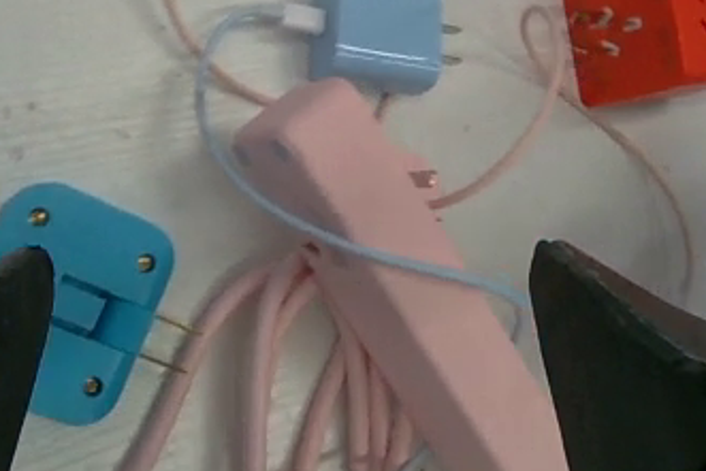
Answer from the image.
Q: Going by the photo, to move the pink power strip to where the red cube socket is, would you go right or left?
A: right
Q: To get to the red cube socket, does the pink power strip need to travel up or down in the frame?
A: up
